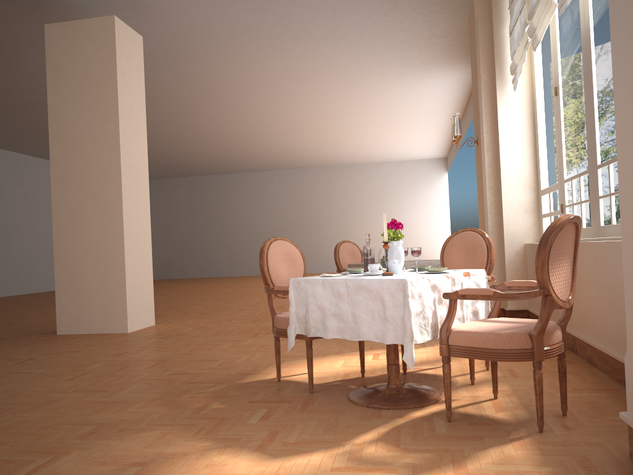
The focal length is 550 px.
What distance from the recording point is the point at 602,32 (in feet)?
11.6

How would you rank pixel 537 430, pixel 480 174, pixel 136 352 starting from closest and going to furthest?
pixel 537 430
pixel 136 352
pixel 480 174

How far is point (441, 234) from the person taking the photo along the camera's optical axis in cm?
1990

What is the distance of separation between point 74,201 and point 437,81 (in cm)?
724

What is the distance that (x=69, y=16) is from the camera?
7.07m

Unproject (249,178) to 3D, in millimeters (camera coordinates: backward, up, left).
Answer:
(-21161, 2537, 2589)

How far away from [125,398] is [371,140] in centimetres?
1366

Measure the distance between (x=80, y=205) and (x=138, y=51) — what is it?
80.6 inches

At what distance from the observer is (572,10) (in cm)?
412

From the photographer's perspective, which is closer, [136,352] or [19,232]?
[136,352]

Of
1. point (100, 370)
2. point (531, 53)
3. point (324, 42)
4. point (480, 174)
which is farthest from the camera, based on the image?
point (324, 42)

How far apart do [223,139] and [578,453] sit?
13869 mm

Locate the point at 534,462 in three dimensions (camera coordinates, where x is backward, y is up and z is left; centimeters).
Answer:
(-203, -81, -81)

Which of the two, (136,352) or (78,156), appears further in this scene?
(78,156)

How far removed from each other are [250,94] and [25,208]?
873cm

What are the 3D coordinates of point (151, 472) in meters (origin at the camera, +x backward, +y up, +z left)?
(-2.11, -0.88, 0.63)

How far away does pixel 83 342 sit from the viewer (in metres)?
5.64

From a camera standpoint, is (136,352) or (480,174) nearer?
(136,352)

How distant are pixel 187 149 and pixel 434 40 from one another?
9.49 metres

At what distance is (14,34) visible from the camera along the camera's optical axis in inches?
298

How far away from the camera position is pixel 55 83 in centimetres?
637

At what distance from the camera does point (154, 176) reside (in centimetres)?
2115

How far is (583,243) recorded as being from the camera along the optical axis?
3625 millimetres
